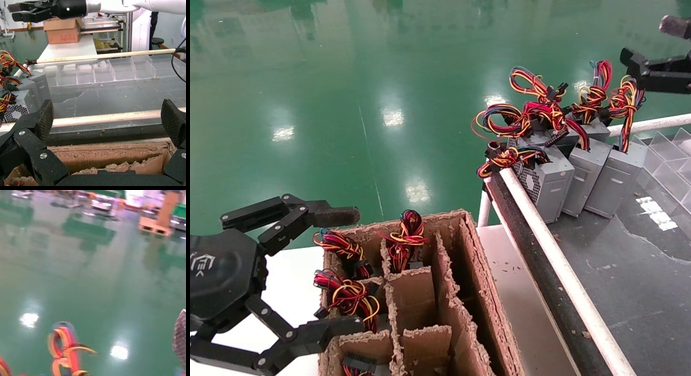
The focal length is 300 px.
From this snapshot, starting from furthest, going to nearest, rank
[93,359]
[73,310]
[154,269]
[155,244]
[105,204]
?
1. [105,204]
2. [155,244]
3. [154,269]
4. [73,310]
5. [93,359]

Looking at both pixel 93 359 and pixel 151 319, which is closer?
pixel 93 359

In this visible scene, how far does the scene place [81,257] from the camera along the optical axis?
366.1 centimetres

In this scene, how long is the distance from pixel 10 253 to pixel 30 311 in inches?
45.47

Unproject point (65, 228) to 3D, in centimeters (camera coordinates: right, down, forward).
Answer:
(-41.5, -80.3, 454.7)

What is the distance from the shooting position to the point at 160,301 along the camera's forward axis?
3.06 m

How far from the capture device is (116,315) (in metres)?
2.66

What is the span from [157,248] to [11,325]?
9.534ft

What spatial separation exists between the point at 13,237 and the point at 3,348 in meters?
2.14

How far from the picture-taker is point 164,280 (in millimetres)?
3546

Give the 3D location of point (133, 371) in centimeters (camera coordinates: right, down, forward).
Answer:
(27.0, 59.7, 204.6)

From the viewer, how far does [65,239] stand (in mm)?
4125

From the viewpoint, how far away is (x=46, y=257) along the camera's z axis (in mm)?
3461

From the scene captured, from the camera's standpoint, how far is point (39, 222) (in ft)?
15.05

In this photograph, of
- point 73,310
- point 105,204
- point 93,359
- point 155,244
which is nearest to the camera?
point 93,359

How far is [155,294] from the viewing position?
10.367 ft

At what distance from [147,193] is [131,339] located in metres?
4.94

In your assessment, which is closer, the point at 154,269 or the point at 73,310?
the point at 73,310

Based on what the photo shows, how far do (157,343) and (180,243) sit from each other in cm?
287.0

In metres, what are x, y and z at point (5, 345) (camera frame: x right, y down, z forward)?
(-0.593, 0.424, 1.964)

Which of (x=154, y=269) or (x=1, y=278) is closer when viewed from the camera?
(x=1, y=278)

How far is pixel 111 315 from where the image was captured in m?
2.64

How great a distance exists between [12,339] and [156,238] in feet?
11.34
